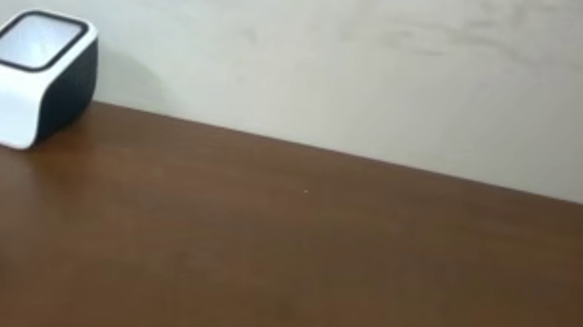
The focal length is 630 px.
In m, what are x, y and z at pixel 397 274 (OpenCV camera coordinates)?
(0.075, 0.081, 0.463)

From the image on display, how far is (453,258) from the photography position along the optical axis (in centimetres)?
49.9

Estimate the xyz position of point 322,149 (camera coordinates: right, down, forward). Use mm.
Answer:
(29, -14, 639)

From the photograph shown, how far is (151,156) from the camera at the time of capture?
1.820 feet

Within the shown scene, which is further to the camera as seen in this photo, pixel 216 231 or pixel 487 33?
pixel 487 33

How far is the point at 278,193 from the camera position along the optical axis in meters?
0.540

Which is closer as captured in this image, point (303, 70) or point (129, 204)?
point (129, 204)

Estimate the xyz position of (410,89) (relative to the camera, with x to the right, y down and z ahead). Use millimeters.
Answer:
(111, -70, 612)

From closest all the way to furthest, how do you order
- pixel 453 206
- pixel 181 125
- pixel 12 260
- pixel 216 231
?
pixel 12 260 < pixel 216 231 < pixel 453 206 < pixel 181 125

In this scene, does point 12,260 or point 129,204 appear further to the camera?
point 129,204

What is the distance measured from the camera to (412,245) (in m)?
0.505

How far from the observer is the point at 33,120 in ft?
1.649

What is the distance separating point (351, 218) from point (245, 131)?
17.4 centimetres

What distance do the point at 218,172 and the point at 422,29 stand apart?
226mm

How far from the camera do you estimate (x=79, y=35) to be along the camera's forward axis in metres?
0.553

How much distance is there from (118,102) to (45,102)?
142mm

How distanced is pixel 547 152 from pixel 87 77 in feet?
1.451

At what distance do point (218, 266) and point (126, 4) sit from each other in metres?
0.306

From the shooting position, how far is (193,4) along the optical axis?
59.5 cm

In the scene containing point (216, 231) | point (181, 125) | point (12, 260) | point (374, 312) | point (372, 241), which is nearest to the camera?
point (12, 260)

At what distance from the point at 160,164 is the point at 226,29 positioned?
0.152m

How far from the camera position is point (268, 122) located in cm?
64.0

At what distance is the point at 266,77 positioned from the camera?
620 millimetres
